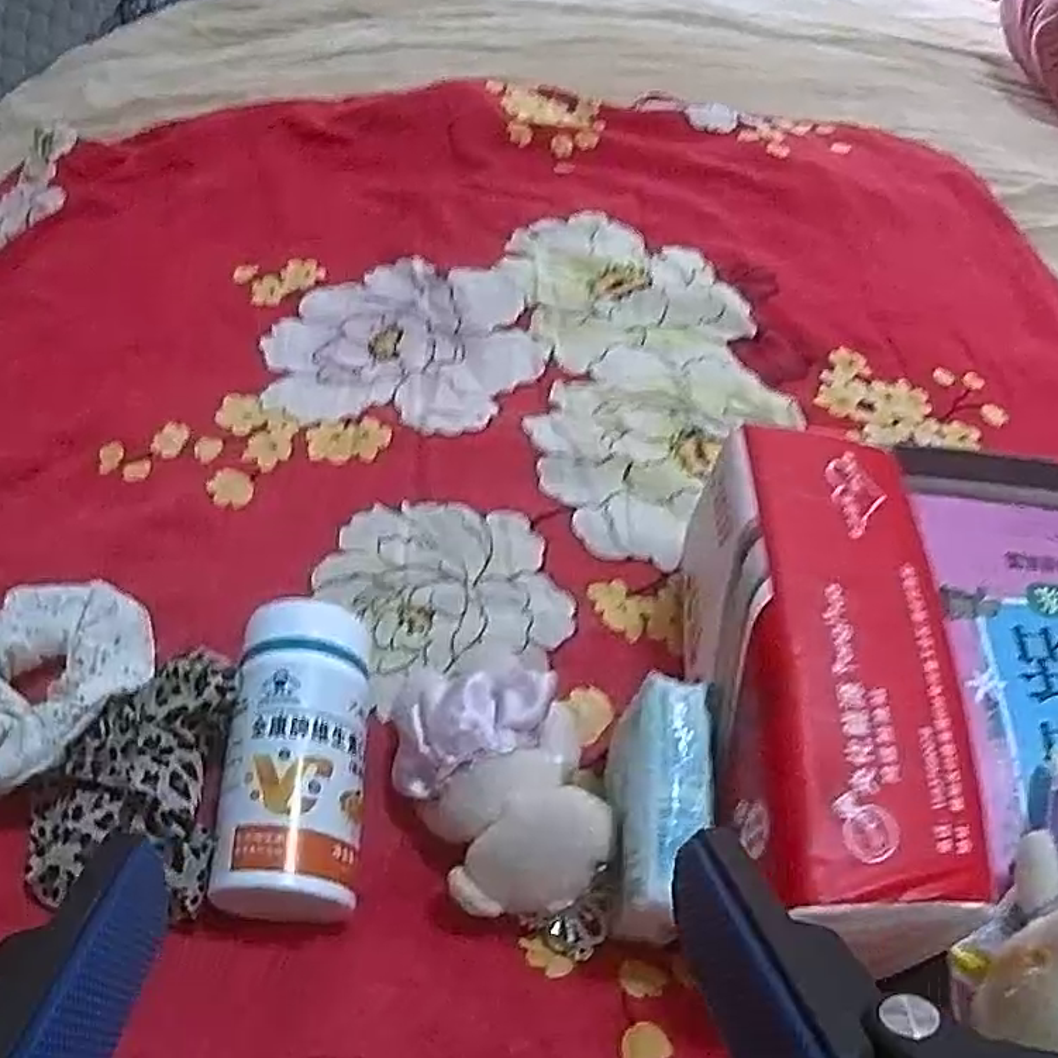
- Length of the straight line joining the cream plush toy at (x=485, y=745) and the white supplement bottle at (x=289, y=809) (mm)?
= 67
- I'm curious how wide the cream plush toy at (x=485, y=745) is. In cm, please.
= 5.8
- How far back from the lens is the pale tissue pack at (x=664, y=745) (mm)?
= 256
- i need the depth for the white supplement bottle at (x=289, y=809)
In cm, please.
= 26.7
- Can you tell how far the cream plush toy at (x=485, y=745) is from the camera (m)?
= 0.282
